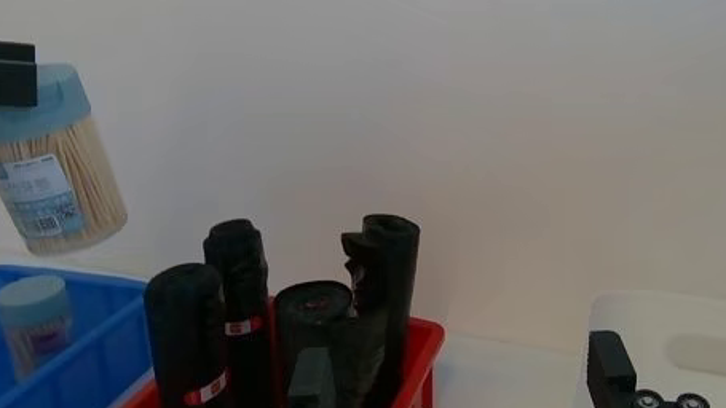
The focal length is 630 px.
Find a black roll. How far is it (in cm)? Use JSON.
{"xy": [184, 306], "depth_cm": 36.4}
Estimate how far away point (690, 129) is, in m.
0.49
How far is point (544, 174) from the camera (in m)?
0.54
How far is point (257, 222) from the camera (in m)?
0.65
